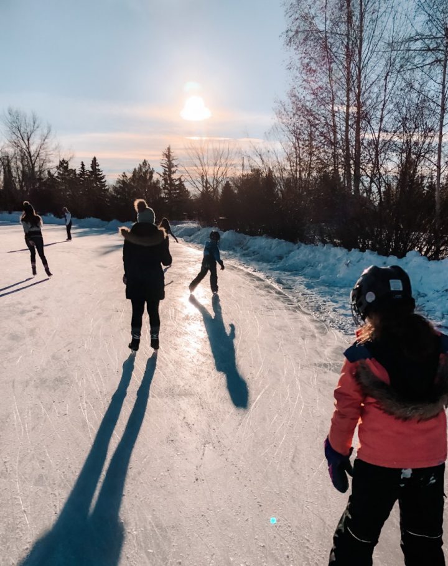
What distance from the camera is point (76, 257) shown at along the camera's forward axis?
1166 centimetres

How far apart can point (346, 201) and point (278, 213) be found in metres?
4.86

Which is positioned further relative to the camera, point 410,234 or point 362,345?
point 410,234

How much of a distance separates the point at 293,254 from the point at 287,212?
11.4 ft

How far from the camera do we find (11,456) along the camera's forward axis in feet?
8.23

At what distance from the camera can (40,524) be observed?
2.00m

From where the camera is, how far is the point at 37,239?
818 centimetres

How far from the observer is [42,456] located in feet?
8.30

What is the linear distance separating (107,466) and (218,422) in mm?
913

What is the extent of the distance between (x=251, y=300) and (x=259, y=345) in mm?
2255

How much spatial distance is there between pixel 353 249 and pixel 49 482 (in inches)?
346

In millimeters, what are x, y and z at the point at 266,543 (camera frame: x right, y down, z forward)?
(226, 1380, 1913)

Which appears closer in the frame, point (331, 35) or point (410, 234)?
point (410, 234)

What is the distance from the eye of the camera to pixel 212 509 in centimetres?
211

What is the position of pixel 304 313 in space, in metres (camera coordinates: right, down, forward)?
(1.34, 0.51, 6.00)

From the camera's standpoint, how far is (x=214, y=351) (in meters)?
4.44

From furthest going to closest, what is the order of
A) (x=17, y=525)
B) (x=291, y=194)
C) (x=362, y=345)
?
(x=291, y=194), (x=17, y=525), (x=362, y=345)

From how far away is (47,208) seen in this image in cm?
4162

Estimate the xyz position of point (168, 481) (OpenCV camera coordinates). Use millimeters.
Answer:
(-354, 1279, 2322)

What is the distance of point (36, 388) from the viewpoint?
344 cm

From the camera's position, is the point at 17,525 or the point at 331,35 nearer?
the point at 17,525

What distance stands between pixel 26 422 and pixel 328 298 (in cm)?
548

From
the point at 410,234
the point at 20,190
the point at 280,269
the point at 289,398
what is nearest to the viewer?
the point at 289,398
